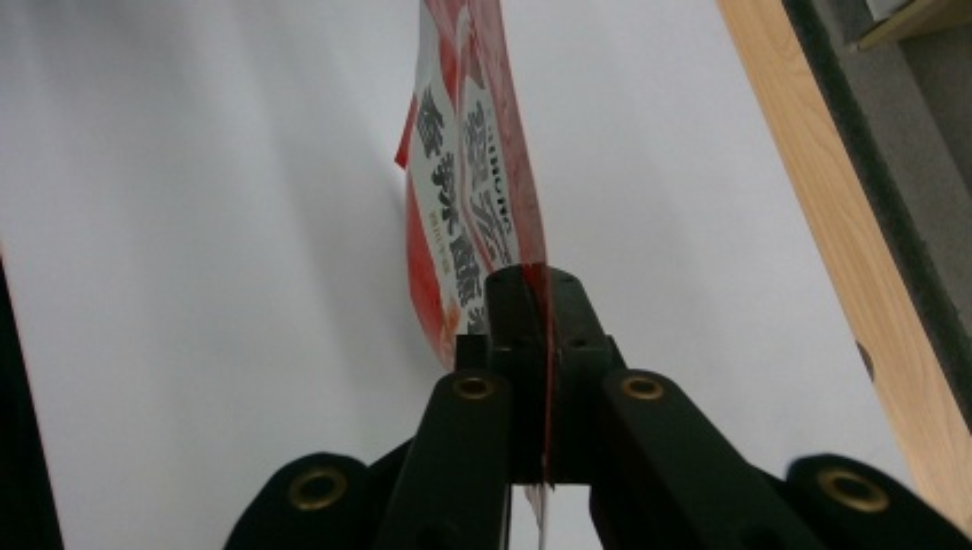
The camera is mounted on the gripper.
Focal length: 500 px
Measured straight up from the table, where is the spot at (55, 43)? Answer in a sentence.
Its height is 0.0 cm.
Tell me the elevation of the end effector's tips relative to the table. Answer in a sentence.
The drop is 19.3 cm.
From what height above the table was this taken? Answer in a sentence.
The camera is at 30.1 cm.
